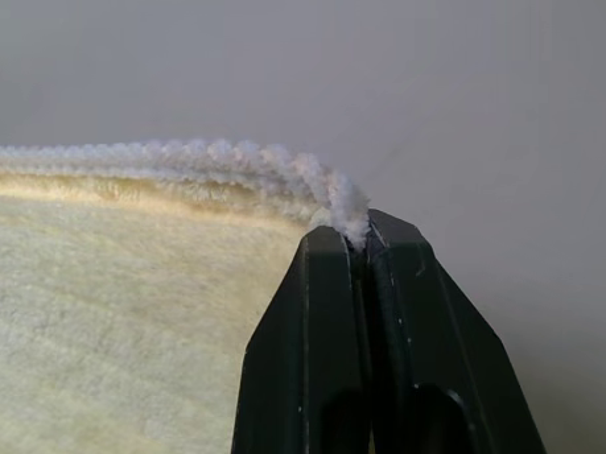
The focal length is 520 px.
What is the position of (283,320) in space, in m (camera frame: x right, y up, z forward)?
(-0.002, -0.012, 0.070)

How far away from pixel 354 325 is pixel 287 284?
1.3cm

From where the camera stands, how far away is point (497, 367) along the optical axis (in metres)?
0.063

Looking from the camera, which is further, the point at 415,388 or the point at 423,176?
the point at 423,176

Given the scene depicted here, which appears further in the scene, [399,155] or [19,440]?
[399,155]

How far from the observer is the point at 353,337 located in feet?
0.211

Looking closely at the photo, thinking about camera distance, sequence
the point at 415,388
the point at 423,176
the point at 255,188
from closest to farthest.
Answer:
the point at 415,388, the point at 255,188, the point at 423,176

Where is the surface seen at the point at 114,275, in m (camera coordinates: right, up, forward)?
(-0.047, -0.012, 0.133)

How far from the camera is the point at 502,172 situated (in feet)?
0.714

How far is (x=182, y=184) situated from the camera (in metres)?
0.120

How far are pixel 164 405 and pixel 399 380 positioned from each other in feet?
0.249

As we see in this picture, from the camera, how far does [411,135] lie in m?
0.249

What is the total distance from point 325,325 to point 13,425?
11.5 centimetres

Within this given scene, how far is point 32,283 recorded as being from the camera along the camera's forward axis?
148 mm

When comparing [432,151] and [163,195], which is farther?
[432,151]

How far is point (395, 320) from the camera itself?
0.217 feet

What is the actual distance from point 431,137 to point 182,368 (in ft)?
0.555

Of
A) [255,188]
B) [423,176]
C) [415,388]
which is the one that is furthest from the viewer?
[423,176]

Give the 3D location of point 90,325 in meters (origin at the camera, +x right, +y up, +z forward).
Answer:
(-0.054, -0.025, 0.134)

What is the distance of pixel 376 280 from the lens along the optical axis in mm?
75

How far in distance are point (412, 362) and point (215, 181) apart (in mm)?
68

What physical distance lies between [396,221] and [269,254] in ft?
0.107

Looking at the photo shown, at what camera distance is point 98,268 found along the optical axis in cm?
13.6
